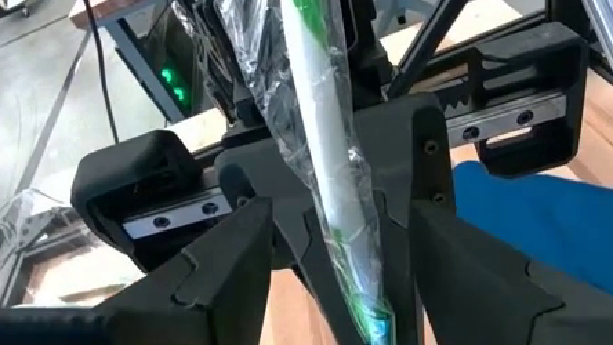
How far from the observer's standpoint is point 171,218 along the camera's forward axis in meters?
0.179

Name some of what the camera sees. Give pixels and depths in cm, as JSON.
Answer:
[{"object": "white-and-green toothbrush", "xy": [322, 104], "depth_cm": 9.5}]

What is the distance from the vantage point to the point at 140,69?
1580 mm

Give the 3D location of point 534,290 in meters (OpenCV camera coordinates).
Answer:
(0.032, 0.017, 0.064)

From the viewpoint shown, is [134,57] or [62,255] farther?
[134,57]

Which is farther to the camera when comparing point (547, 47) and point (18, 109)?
point (18, 109)

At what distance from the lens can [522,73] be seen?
0.524ft

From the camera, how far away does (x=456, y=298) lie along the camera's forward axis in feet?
0.269

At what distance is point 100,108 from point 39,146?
423 mm

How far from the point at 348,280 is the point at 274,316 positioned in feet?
1.115

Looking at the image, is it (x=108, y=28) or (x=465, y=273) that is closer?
(x=465, y=273)

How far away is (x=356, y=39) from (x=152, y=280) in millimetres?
125

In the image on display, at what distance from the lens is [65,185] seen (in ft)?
2.225

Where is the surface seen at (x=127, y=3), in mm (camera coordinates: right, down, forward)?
(-561, -531, 1367)

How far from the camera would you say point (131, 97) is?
8.809 ft

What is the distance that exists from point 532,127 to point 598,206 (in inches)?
10.27

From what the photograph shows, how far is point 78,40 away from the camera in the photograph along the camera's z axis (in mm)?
3720

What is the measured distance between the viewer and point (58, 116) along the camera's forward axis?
287.8 cm
